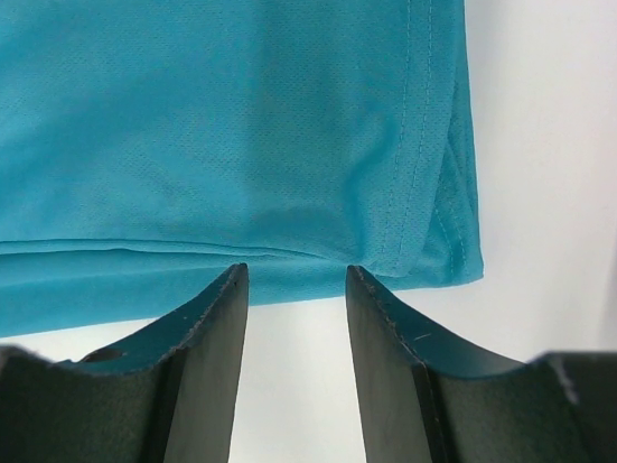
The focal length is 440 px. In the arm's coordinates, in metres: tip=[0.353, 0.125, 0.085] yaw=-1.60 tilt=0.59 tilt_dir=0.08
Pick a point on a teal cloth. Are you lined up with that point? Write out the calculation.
Teal cloth: pixel (158, 119)
Where the gripper would land: (306, 217)
Error right in the picture ≈ -0.069 m
Error up in the picture ≈ 0.042 m
Picture right, in the arm's axes = (cos(yaw), sin(yaw)) = (cos(-1.60), sin(-1.60)) = (-0.029, -1.000)
Picture up, in the arm's axes = (-sin(yaw), cos(yaw)) = (1.000, -0.029)
Move = error right · picture right + error up · picture up = -0.069 · (-0.029, -1.000) + 0.042 · (1.000, -0.029) = (0.044, 0.068) m
Target = tip + move = (0.353, 0.125) + (0.044, 0.068) = (0.397, 0.193) m
Distance to move = √(0.044² + 0.068²) = 0.081 m
Lined up (within 0.02 m)? 0.081 ≥ 0.02, so no
